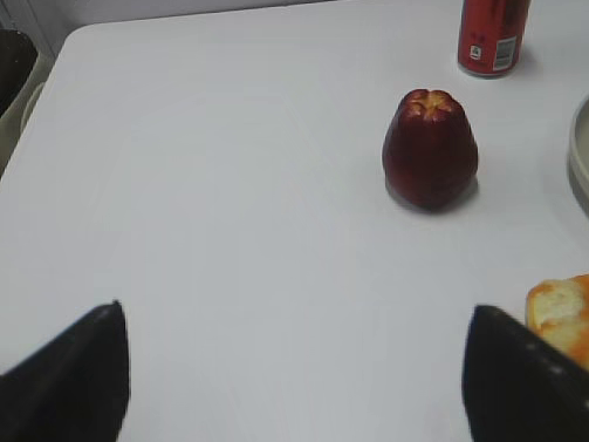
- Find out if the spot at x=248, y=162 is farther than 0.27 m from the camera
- Yes.
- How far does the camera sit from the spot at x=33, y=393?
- 0.084 m.
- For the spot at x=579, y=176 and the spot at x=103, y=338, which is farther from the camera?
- The spot at x=579, y=176.
